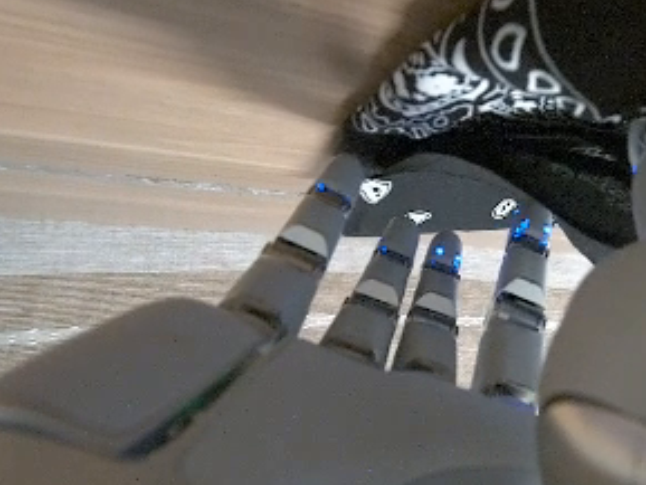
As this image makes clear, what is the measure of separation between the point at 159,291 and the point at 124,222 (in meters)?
0.072

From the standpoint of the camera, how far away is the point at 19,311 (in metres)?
0.574

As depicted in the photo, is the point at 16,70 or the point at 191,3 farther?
the point at 16,70

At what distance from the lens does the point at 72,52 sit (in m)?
0.166

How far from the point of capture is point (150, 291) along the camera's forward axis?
1.946 ft

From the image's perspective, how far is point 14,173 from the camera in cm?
35.7

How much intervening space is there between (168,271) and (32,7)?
46.9 cm

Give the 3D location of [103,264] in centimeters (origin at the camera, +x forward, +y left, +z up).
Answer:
(58.9, 20.1, -2.1)

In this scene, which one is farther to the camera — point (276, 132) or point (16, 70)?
point (276, 132)

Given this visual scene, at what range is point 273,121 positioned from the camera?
0.686 feet

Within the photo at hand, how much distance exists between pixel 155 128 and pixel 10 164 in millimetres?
137

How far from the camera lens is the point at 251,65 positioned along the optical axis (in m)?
0.158

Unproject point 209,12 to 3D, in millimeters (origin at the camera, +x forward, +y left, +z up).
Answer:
(132, 24, 49)

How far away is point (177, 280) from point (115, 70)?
0.439m

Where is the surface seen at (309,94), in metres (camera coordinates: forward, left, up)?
(0.175, 0.003, 0.045)

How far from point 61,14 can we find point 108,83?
0.143 feet

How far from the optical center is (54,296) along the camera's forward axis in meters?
0.580

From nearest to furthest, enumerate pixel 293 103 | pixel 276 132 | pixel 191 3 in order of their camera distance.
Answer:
pixel 191 3 → pixel 293 103 → pixel 276 132

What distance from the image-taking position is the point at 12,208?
52.3 cm

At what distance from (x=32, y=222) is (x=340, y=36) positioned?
1.708 feet

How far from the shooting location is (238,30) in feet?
0.450

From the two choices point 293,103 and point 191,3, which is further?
point 293,103

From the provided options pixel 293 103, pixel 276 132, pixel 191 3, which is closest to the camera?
pixel 191 3
